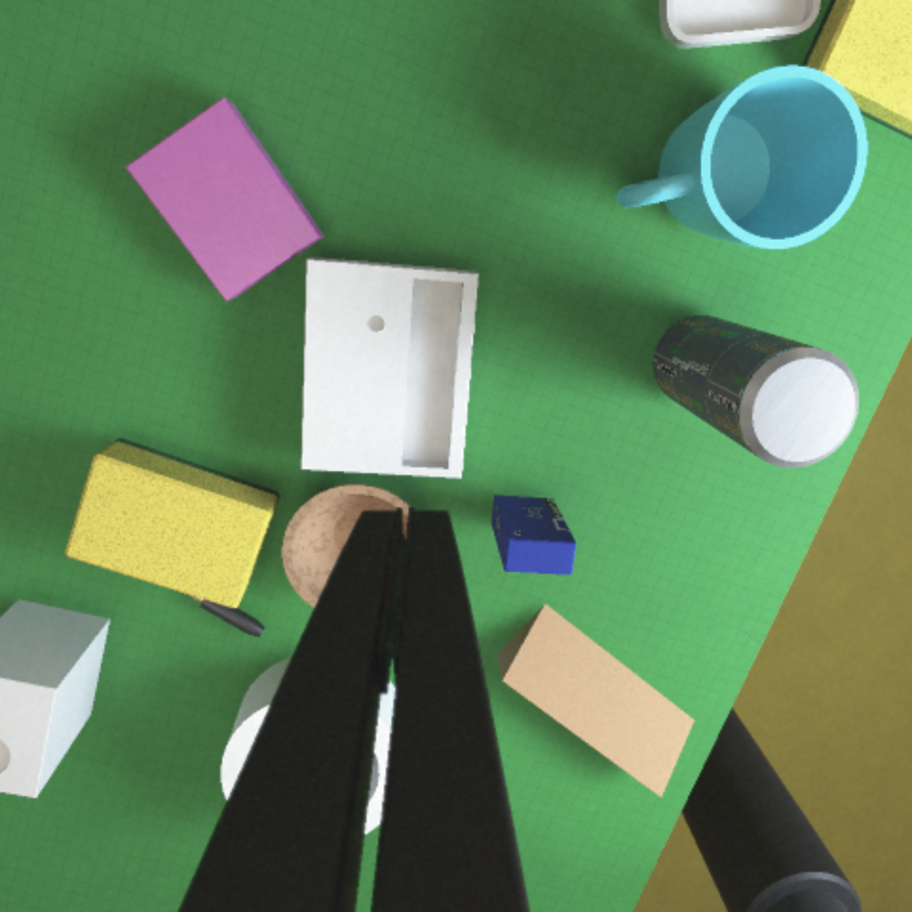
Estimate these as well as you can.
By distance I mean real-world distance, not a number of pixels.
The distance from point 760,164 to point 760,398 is 0.17 metres.
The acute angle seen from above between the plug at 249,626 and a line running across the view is 36°.
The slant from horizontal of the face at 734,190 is 0°.
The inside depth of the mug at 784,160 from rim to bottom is 0.08 metres.
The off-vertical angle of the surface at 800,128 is 4°.
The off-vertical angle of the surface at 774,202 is 6°.
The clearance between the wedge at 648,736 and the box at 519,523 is 0.05 metres.
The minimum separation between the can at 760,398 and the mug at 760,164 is 0.04 metres.
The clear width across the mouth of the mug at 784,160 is 0.07 metres.
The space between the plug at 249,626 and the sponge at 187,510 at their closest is 0.01 metres.
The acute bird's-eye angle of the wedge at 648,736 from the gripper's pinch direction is 42°.
